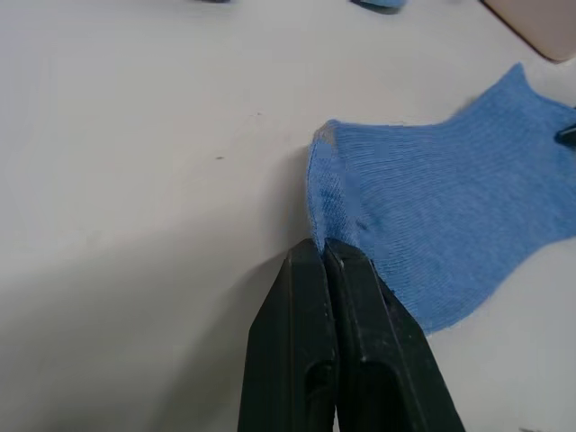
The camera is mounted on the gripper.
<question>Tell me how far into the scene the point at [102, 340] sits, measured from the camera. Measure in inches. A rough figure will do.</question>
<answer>3</answer>
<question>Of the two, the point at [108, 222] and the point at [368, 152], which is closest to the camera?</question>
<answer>point at [108, 222]</answer>
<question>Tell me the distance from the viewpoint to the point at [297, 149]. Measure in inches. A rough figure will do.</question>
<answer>5</answer>
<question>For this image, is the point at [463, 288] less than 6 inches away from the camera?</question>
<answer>Yes</answer>
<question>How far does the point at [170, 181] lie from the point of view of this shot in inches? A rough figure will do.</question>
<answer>4</answer>
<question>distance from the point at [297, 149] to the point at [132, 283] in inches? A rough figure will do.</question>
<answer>3</answer>
